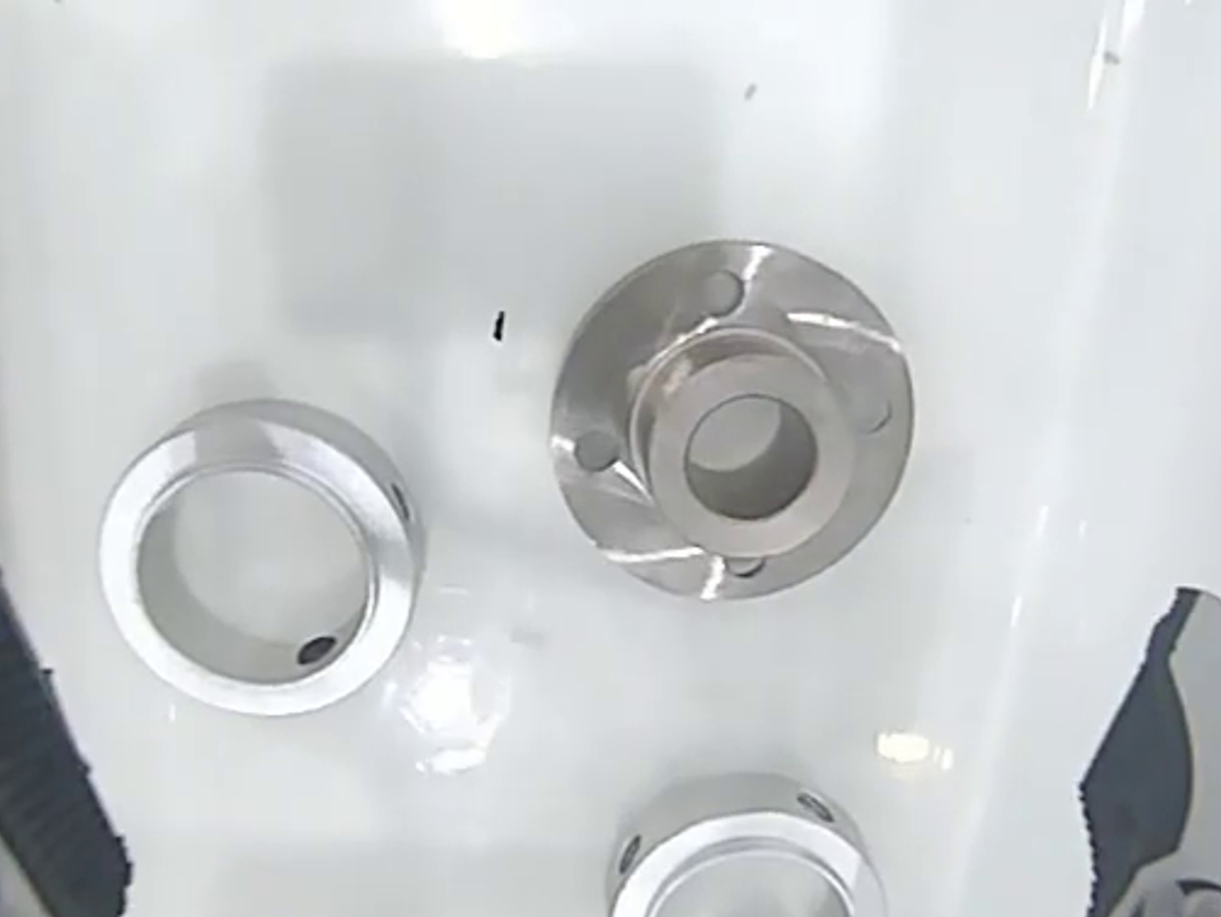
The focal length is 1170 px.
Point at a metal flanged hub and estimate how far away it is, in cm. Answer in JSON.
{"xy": [728, 414], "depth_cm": 16.8}
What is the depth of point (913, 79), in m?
0.173
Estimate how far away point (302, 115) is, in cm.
17.2
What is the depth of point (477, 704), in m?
0.205
